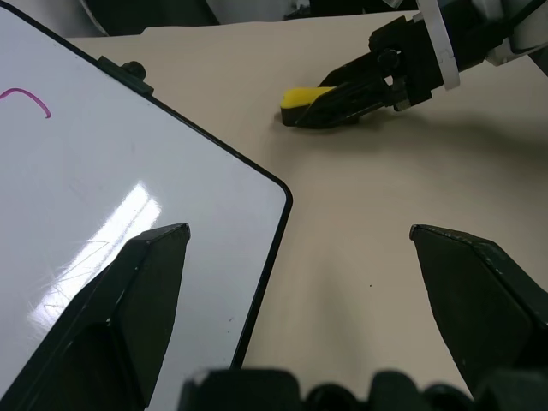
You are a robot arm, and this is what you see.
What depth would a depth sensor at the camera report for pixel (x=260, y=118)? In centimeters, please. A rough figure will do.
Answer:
29
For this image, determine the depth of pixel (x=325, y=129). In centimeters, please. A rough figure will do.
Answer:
27
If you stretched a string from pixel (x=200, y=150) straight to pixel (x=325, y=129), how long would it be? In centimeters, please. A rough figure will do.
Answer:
12
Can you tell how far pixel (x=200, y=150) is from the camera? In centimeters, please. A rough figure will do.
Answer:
19
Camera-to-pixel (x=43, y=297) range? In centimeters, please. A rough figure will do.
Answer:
12
